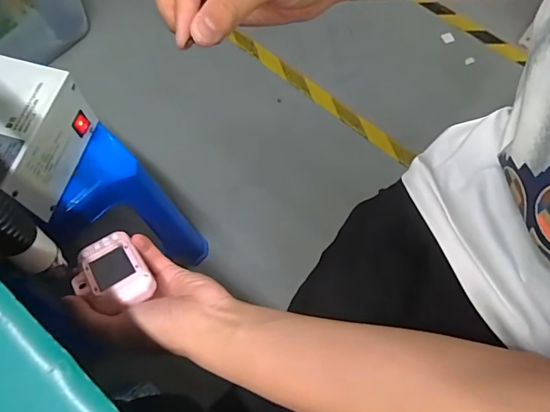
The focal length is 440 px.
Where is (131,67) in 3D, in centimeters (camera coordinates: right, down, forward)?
(-41.1, -39.6, 123.0)

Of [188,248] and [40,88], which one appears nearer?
[40,88]

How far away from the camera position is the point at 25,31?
1.036m

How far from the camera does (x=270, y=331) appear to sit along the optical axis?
1.007 feet

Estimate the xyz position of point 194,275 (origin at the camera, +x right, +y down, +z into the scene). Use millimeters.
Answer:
(-69, 60, 374)

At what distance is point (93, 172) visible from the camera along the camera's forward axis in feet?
1.867

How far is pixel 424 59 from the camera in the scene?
3.959 feet

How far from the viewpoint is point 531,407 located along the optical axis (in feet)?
0.703

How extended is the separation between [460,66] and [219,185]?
2.435 feet

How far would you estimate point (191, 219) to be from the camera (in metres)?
1.098

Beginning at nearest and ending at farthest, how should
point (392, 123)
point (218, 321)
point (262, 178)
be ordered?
1. point (218, 321)
2. point (262, 178)
3. point (392, 123)

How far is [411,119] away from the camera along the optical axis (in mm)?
1300

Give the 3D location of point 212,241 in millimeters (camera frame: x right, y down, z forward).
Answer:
(-157, 90, 1082)

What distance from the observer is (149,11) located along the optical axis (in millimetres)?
1269

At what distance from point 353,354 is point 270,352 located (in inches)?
2.32

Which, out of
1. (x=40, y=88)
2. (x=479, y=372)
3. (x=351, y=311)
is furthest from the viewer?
(x=40, y=88)

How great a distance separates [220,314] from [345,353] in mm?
104

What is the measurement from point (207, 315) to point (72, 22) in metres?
1.113

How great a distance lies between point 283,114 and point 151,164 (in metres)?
0.378

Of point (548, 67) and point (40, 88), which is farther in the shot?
point (40, 88)

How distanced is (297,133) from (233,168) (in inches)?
7.74

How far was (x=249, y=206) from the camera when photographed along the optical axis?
1.131 m

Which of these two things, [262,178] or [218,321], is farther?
[262,178]
